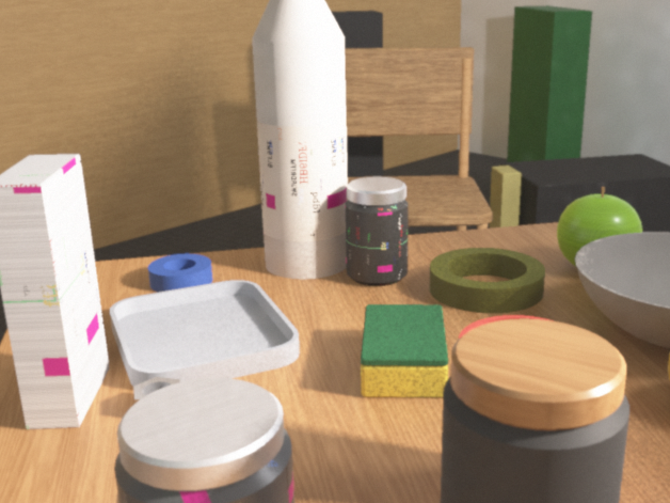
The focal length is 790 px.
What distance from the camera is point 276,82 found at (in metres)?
0.743

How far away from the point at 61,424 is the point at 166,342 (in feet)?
0.434

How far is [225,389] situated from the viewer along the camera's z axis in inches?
15.44

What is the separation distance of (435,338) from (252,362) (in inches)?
5.64

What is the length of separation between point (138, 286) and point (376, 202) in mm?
252

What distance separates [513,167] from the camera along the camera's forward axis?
9.506 ft

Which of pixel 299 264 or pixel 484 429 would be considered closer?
pixel 484 429

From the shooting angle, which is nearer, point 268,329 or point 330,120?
point 268,329

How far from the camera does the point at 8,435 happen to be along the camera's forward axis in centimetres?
55.4

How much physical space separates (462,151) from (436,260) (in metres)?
1.694

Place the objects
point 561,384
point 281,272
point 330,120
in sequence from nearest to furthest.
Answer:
point 561,384 < point 330,120 < point 281,272

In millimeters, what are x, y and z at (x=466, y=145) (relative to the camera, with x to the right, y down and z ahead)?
(402, -323, 2411)

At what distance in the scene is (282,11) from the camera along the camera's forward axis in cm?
73.2

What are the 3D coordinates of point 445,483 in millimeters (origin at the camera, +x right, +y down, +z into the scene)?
(46, 96, 328)

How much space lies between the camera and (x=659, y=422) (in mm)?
540

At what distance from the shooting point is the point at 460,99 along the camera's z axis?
237.6cm

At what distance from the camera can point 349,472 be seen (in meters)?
0.499

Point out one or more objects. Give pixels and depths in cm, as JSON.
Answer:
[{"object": "jar", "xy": [533, 418], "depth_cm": 28.7}, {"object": "tray", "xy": [203, 332], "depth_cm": 68.9}, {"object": "box", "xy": [48, 287], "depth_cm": 52.3}]
